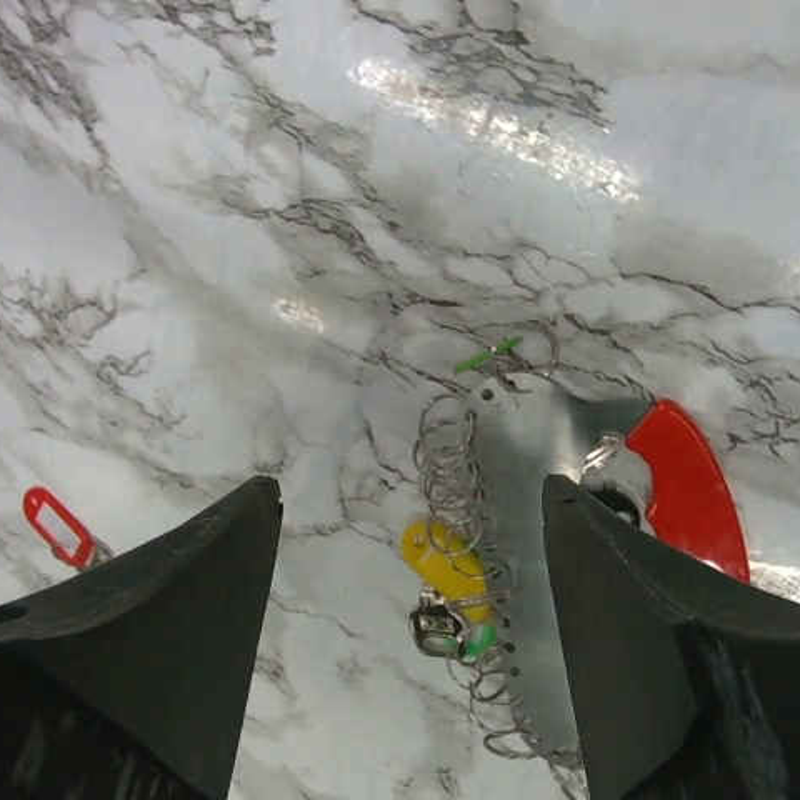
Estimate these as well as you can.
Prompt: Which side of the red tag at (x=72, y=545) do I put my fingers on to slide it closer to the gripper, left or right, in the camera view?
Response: left

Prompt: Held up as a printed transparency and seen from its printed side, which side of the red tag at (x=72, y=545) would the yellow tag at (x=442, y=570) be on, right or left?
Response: right

